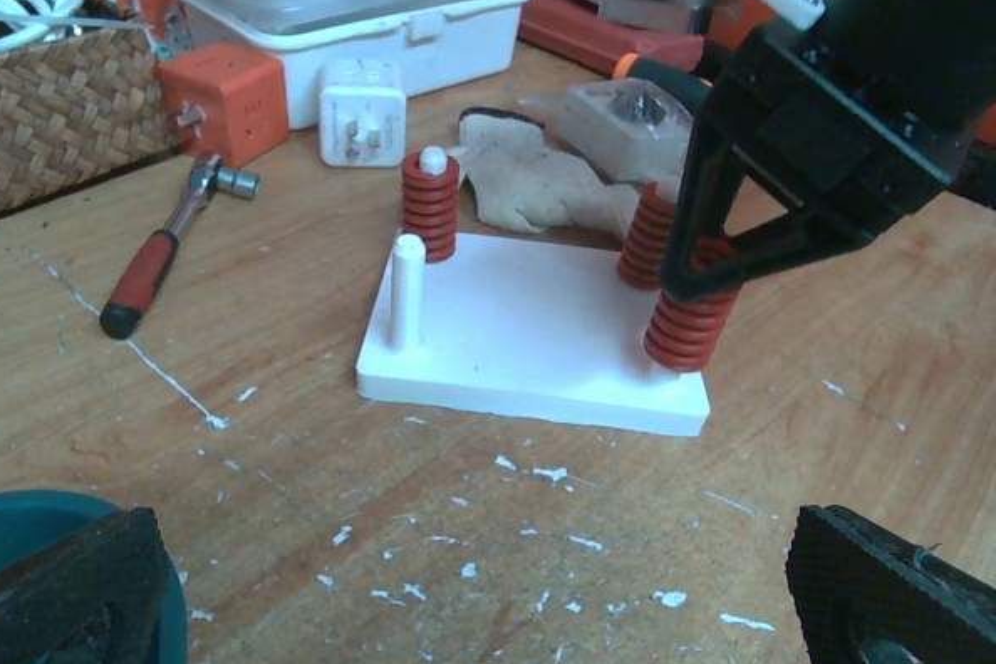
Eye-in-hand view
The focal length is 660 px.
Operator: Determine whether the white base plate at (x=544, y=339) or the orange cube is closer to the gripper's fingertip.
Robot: white base plate
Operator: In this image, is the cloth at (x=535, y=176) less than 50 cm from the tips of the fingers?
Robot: yes
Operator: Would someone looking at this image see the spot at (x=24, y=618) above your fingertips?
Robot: no
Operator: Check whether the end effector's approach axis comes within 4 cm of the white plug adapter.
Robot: no
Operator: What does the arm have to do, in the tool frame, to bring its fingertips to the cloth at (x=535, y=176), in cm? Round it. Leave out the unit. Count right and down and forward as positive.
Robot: (4, 3, 33)
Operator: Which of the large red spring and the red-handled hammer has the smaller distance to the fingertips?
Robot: large red spring
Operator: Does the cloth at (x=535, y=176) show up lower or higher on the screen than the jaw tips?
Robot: higher
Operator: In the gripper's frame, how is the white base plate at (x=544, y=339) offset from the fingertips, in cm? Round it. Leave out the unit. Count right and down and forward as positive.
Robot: (3, 8, 21)
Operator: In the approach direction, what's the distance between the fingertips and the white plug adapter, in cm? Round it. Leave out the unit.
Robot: 37
